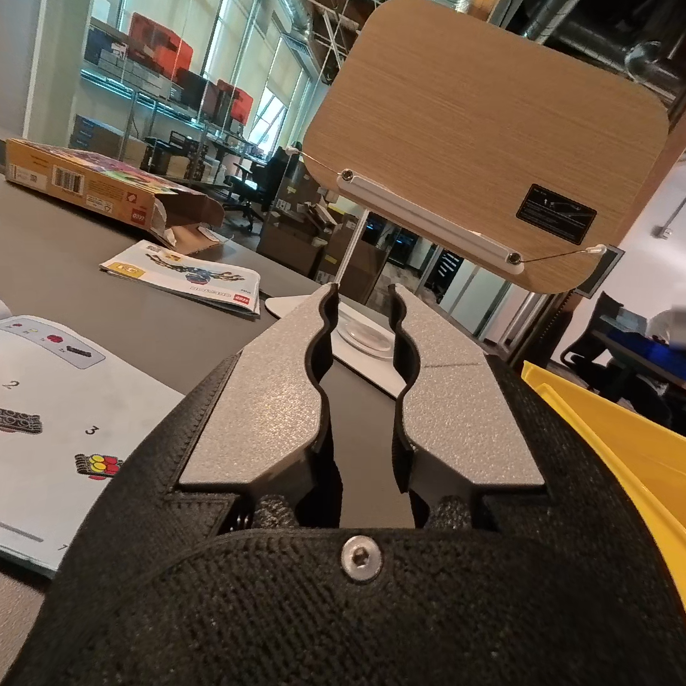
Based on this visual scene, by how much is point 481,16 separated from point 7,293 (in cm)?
453.4

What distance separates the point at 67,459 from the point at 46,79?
389.1 centimetres

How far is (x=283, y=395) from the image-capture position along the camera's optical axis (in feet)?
0.279

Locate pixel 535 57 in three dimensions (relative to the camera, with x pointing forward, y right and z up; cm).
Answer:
(33.0, 20.5, 30.1)

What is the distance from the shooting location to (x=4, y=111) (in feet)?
8.301

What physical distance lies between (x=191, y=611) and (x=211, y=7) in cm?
616.4

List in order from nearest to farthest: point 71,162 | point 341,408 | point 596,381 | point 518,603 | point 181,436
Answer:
1. point 518,603
2. point 181,436
3. point 341,408
4. point 71,162
5. point 596,381

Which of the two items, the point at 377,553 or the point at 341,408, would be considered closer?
the point at 377,553

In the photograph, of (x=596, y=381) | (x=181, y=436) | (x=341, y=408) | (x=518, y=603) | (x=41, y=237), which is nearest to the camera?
(x=518, y=603)

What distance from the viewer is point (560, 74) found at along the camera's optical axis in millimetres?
326

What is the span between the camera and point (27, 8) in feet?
7.469

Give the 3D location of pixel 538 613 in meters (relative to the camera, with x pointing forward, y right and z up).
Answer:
(0.046, 0.026, -0.035)

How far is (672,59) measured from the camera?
83.99 inches

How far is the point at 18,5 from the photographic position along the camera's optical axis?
7.475 ft

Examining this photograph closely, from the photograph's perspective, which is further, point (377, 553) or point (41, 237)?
point (41, 237)

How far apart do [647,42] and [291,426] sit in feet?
11.567

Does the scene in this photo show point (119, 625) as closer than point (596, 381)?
Yes

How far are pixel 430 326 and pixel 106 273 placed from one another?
0.319 meters

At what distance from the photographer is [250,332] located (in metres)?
0.330

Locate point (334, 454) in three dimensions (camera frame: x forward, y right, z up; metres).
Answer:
(0.237, -0.004, -0.073)

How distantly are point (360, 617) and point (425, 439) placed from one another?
0.109 feet

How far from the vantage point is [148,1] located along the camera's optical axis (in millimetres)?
3418

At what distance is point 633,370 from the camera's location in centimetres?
191.9
